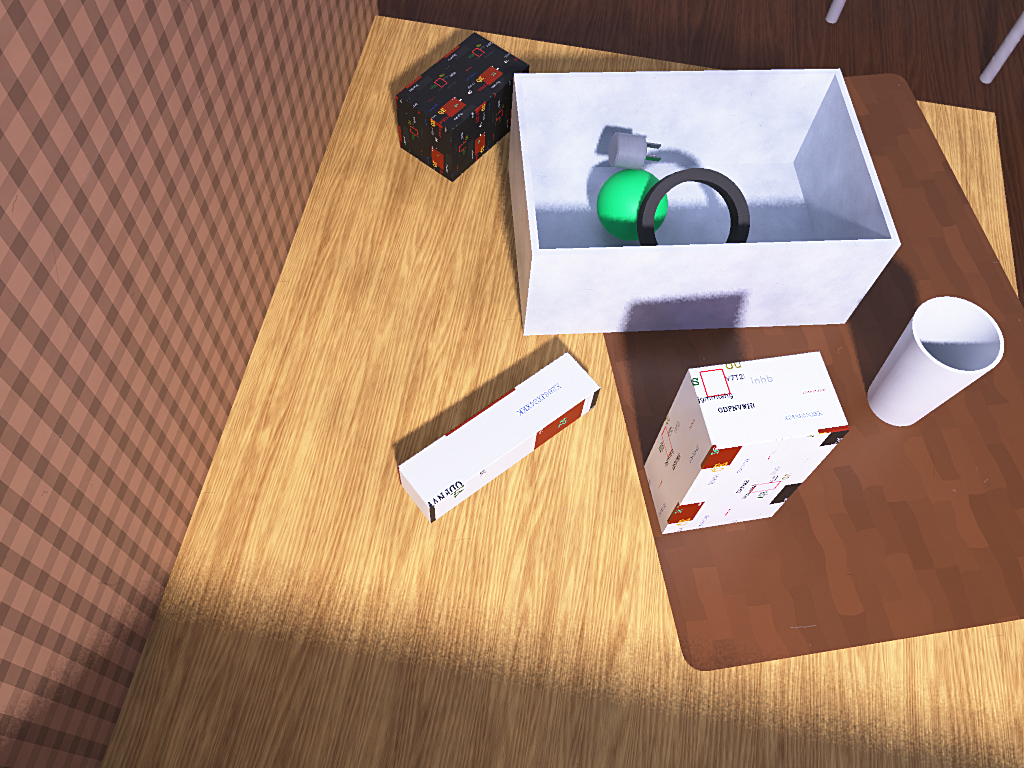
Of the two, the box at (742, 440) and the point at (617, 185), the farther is the point at (617, 185).
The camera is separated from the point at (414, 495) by 69.5 cm.
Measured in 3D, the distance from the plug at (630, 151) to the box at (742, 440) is 33.2 cm.
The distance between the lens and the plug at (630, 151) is 78.4 cm.
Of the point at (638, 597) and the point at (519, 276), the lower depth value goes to the point at (638, 597).
